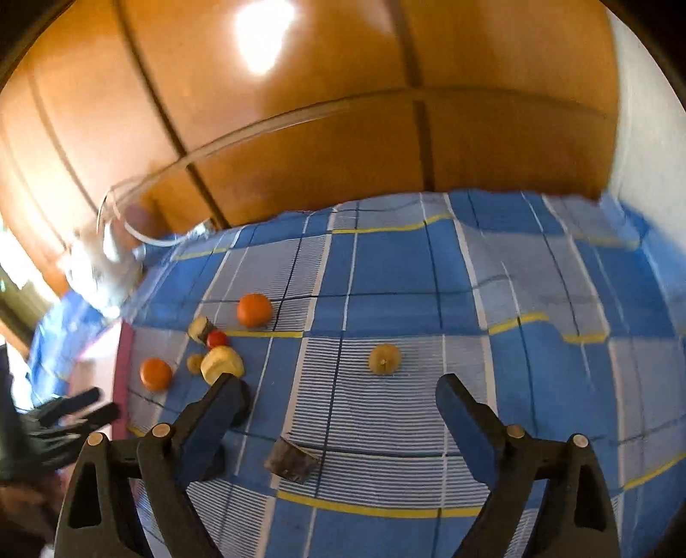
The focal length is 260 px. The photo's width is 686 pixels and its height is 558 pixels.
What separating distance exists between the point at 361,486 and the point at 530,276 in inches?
10.29

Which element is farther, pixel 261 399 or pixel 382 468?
pixel 261 399

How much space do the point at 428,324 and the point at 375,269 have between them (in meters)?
0.091

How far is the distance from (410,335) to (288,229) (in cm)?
24.5

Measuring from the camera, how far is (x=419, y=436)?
0.173m

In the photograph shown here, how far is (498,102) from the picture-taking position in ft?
0.761

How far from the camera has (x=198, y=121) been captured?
300 mm

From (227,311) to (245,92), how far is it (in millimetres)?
311

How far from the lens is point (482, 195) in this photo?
33.1 cm

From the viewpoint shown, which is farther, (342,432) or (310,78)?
(310,78)

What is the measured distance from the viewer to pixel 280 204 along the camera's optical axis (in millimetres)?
425

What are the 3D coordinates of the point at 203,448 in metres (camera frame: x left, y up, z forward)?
(0.047, -0.052, 0.073)

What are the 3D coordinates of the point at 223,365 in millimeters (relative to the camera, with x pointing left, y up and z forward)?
(113, -64, 236)

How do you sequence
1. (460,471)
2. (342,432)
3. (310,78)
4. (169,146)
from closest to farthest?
(460,471), (342,432), (310,78), (169,146)

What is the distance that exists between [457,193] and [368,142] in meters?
0.152

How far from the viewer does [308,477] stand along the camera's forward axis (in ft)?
0.559

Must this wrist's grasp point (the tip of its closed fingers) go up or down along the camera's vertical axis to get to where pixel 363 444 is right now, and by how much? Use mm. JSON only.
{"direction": "down", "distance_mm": 75}

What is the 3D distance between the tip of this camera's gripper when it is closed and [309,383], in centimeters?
10.7

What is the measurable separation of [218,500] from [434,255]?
332 millimetres

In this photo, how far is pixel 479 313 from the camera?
0.219m

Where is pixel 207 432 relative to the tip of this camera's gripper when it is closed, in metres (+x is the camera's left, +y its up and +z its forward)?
(0.048, -0.012, -0.051)

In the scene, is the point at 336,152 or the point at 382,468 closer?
the point at 382,468

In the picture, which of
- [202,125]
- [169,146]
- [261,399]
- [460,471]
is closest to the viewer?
[460,471]

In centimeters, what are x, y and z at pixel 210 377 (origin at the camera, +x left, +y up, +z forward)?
(13.0, -7.9, 23.8)

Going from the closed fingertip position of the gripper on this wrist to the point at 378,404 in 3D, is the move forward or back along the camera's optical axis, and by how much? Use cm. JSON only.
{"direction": "forward", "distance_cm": 7.0}

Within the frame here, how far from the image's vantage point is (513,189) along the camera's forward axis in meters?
0.331

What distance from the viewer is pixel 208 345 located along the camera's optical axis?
26.4 centimetres
